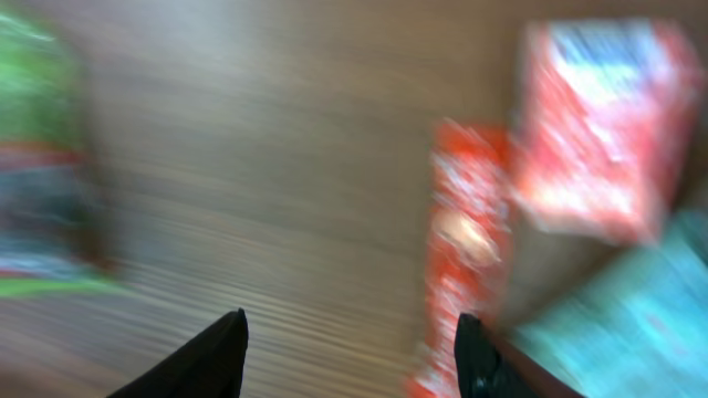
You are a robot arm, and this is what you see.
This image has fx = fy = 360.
Q1. What do the fingertips have to move, sideways, up/down and forward/back, to reach the bag seen at 613,87 (mm)?
A1. In the tool frame, the bag seen at 613,87 is offset from the fingertips by 103 mm to the right, 53 mm up and 73 mm forward.

Q2. Determine the axial distance between the fingertips and the red packet seen at 468,237. I need it in mm.
A2. To be level with the red packet seen at 468,237, the gripper must still advance 95 mm.

Q3. Should the TCP slide left or right to align with the red packet seen at 468,237?
A3. Compared with the jaws, the red packet seen at 468,237 is off to the right.

